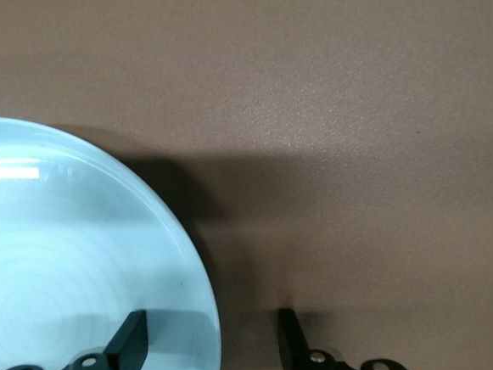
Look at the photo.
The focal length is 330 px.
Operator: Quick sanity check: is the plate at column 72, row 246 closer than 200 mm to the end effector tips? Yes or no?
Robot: Yes
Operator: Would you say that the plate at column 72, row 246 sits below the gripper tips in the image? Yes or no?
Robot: No
